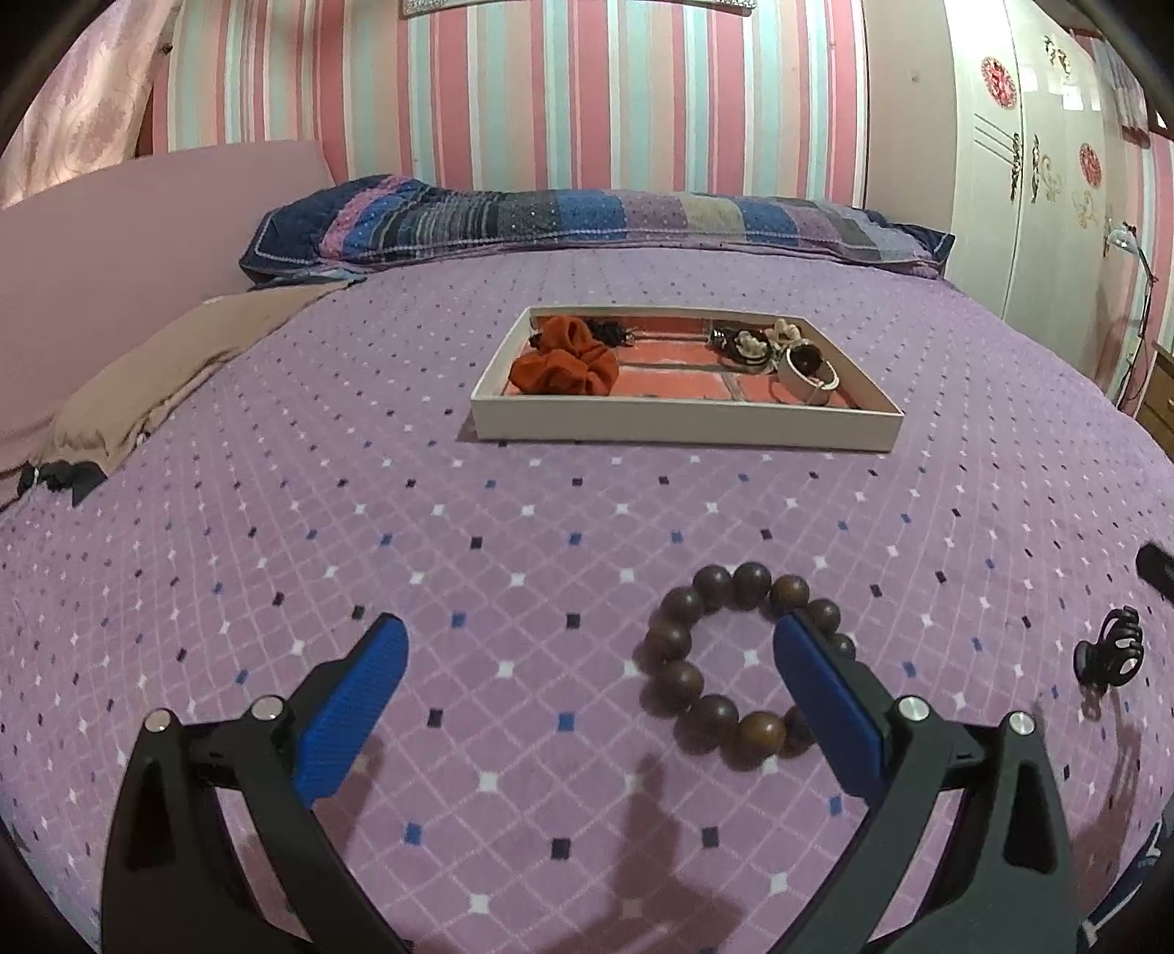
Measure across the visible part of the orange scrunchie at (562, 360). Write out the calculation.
Physical size: about 8.0 cm
Edge pixels: (521, 354), (616, 356)
Size in the image = sqrt((616 - 521)^2 + (356 - 354)^2) = 95 px
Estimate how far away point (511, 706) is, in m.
0.166
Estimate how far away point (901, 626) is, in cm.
18.4
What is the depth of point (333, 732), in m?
0.065
